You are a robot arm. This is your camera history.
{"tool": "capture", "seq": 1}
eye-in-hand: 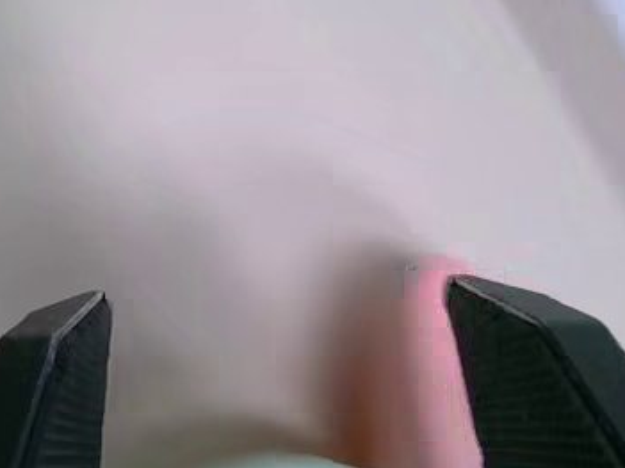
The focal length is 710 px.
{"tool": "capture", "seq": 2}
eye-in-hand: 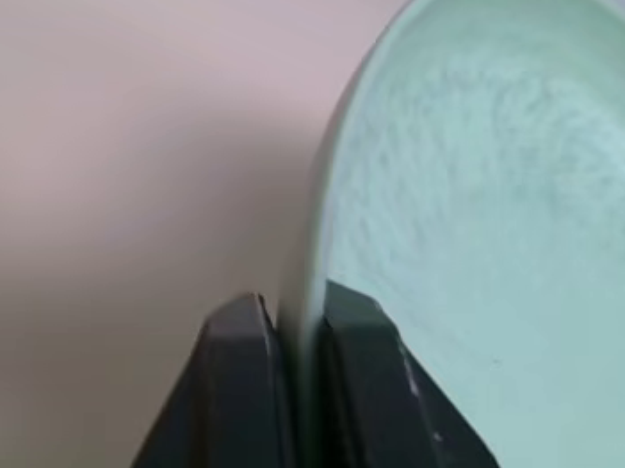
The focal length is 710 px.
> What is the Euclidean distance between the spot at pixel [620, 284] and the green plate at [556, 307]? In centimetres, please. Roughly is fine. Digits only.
3
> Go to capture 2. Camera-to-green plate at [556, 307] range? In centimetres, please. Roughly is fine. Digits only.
16
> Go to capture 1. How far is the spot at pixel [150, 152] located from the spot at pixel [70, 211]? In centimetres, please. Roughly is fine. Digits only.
4
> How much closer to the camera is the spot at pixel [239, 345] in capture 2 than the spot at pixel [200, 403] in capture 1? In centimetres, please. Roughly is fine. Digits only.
11
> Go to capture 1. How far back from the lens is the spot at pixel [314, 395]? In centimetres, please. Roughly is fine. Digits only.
22
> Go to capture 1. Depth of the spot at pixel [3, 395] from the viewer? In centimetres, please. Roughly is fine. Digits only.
7
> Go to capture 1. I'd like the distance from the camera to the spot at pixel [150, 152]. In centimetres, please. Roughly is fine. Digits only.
21
